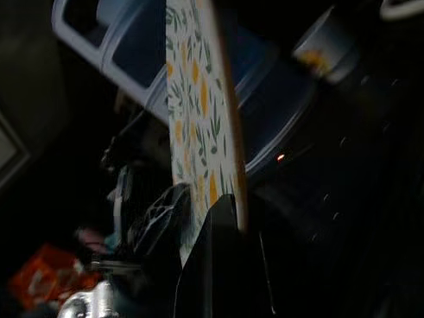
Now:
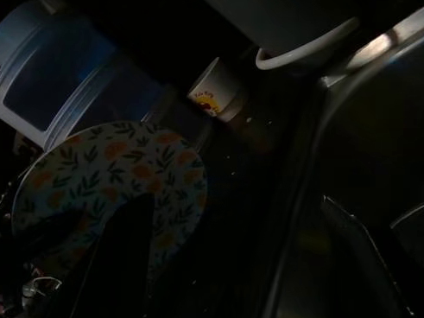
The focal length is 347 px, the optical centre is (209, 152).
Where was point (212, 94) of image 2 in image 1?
[321, 51]
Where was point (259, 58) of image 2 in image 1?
[387, 4]
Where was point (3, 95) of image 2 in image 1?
[112, 53]
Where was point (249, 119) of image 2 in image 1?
[365, 79]
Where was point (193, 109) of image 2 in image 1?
[295, 70]
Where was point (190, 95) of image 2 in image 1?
[295, 53]
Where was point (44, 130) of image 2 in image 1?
[147, 87]
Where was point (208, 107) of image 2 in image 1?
[315, 67]
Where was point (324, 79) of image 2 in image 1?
out of view
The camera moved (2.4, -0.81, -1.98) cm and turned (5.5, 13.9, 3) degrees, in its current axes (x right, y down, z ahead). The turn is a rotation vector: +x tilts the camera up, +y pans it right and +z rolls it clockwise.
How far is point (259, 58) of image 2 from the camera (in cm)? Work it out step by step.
In image 1: (387, 4)
Lens distortion: small
With the camera's turn undone = (387, 4) rotated by (-5.5, -13.9, -3) degrees = (281, 46)
Parallax in x = 281 - 259 = 22 px
Pixels from centre = 281 - 209 = 72 px
Depth = (focal length * move right - pixels from centre * move ahead) / parallax = (347 * 2.4 - 72 * (-1.98)) / 22 = (832.8 - (-142.56)) / 22 = 975.36 / 22 = 44.3 cm
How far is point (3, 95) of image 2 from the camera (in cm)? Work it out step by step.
In image 1: (112, 53)
Lens distortion: small
With the camera's turn undone = (112, 53) rotated by (-5.5, -13.9, -3) degrees = (11, 88)
Parallax in x = 11 - 3 = 8 px, too small to triangulate
Estimated depth ~ 52.7 cm
